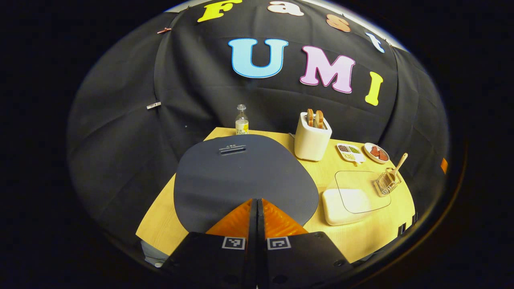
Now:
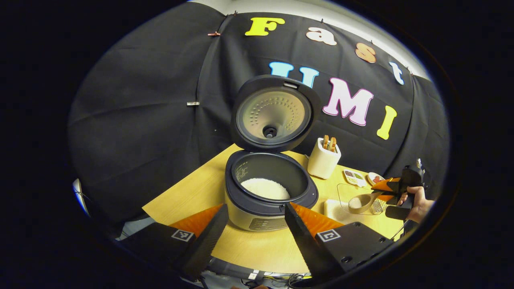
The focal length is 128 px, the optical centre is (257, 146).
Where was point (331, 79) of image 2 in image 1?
[304, 47]
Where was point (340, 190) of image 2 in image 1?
[338, 172]
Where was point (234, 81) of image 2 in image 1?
[192, 70]
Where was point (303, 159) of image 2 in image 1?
[287, 139]
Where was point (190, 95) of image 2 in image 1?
[149, 97]
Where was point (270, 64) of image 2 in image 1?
[230, 42]
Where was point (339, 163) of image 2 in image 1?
[330, 139]
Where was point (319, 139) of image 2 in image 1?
[303, 114]
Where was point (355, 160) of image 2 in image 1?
[347, 130]
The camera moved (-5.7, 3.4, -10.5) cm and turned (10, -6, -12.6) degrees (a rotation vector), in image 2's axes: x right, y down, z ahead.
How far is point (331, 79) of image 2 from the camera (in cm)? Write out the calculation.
Match in image 1: (304, 47)
Lens distortion: too large to triangulate
Estimated depth: about 65.0 cm
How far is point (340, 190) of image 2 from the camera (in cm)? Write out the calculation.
Match in image 1: (338, 172)
Lens distortion: too large to triangulate
Estimated depth: about 48.8 cm
